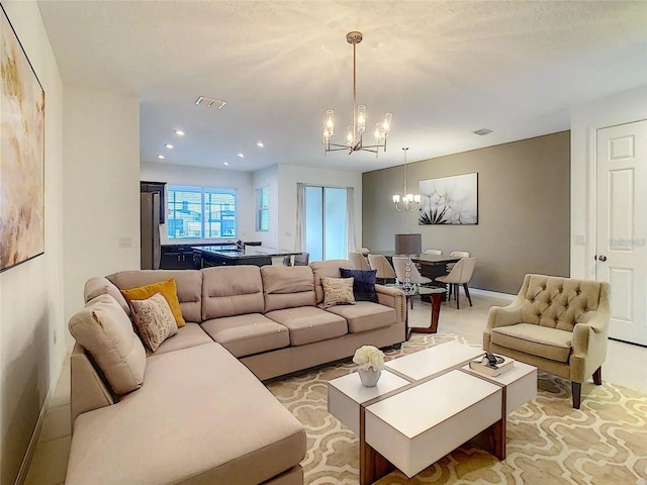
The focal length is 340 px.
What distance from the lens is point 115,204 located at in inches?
151

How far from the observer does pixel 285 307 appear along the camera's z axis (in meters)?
3.42

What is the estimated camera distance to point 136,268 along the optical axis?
13.0ft

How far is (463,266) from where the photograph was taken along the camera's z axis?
5469mm

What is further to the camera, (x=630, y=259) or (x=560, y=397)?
(x=630, y=259)

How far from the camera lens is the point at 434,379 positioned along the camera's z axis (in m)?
2.08

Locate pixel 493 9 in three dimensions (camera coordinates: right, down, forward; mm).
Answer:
(1174, -1606, 2348)

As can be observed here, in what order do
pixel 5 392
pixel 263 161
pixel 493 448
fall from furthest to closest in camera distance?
pixel 263 161 > pixel 493 448 > pixel 5 392

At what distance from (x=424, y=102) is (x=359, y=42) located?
159 centimetres

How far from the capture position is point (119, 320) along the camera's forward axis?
6.13 feet

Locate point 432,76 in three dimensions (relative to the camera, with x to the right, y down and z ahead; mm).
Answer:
(1073, -1642, 3363)

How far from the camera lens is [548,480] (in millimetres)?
1774

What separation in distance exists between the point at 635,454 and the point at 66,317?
4.81 metres

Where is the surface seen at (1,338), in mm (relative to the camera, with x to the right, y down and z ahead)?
(-1480, 444, 1566)

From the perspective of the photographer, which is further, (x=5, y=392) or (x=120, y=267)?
(x=120, y=267)

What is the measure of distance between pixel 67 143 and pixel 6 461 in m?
3.13

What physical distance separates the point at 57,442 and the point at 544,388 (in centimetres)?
352

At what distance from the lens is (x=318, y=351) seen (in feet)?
9.85

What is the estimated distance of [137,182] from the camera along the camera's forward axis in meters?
3.92

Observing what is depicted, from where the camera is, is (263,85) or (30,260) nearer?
(30,260)

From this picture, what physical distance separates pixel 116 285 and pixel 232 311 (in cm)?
95

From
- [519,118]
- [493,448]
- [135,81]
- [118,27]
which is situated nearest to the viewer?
[493,448]

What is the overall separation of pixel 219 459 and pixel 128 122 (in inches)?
152
